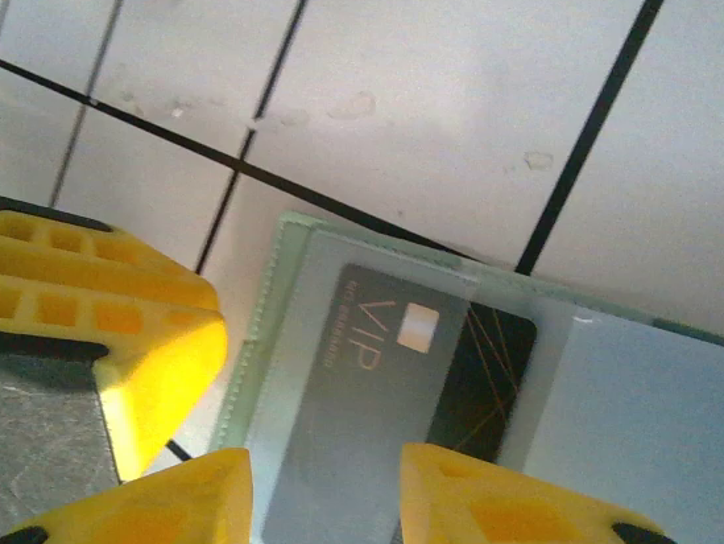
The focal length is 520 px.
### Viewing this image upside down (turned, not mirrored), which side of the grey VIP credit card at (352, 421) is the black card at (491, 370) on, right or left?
left

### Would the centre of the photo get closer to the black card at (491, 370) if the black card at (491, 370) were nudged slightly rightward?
no

